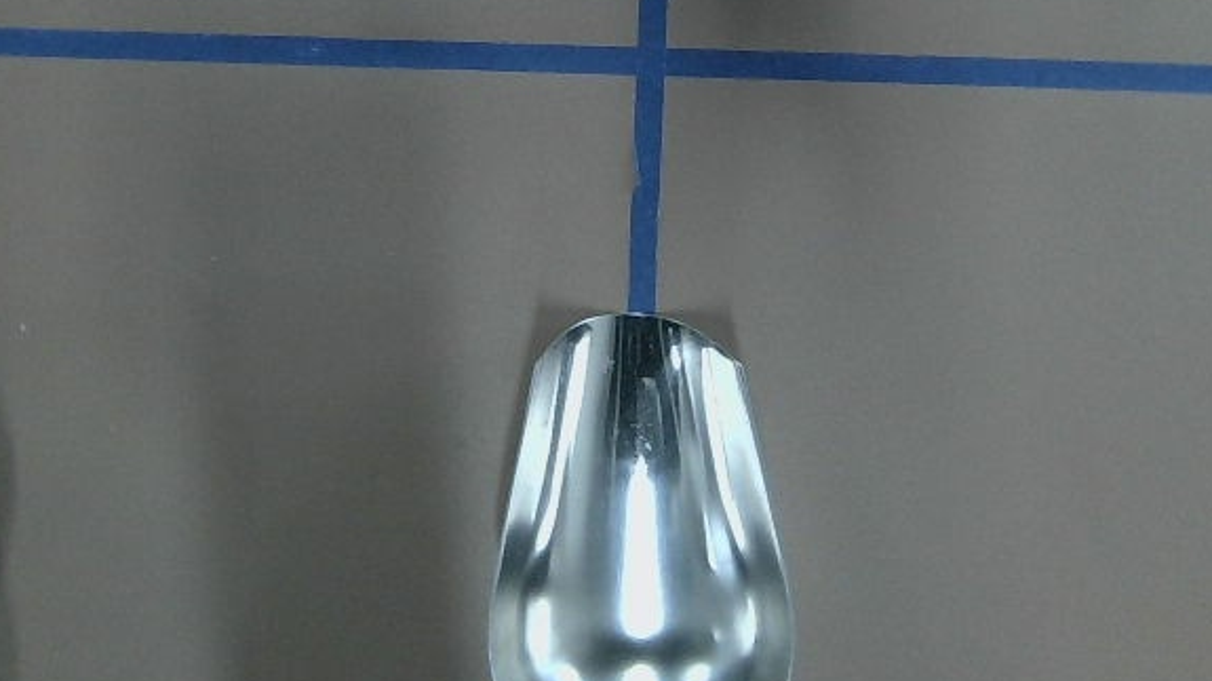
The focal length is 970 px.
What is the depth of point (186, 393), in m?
0.349
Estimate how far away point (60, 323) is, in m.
0.349
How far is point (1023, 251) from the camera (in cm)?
34.7
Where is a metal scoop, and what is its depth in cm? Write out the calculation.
Position in the image: (641, 540)
Endpoints: (504, 512), (770, 512)
Apparent size = 770 − 504 = 266 px
True size ≈ 9.1 cm
Distance = focal length × true size ÷ apparent size = 970 × 9.1 ÷ 266 = 33.2 cm
